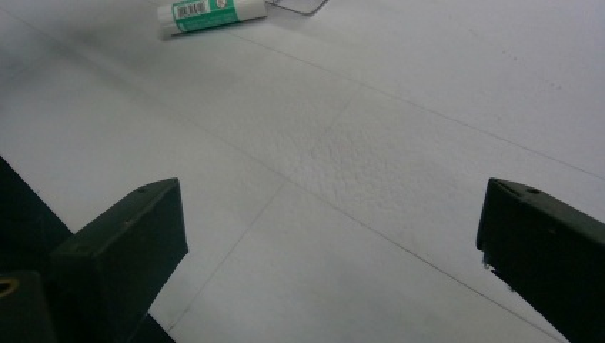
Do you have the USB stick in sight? no
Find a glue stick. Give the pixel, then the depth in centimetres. [210, 15], 27.5 cm
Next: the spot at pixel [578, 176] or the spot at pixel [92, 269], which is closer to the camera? spot at pixel [92, 269]
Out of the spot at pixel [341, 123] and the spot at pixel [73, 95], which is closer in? spot at pixel [341, 123]
